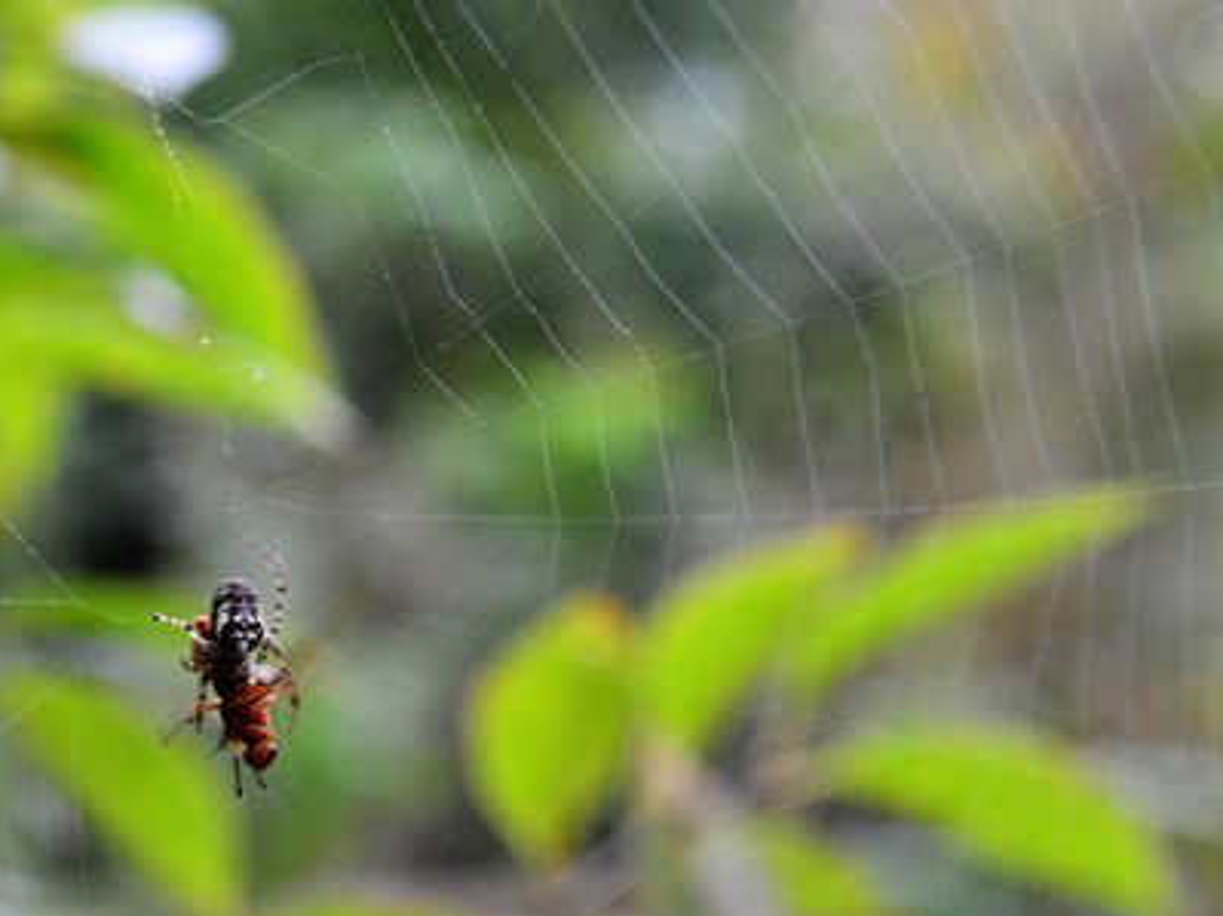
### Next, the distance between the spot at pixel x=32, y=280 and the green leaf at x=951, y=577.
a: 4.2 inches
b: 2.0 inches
a

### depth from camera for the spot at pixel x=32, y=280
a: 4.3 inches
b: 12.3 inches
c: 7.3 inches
b

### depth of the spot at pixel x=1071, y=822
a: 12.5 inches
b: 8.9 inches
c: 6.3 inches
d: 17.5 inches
a

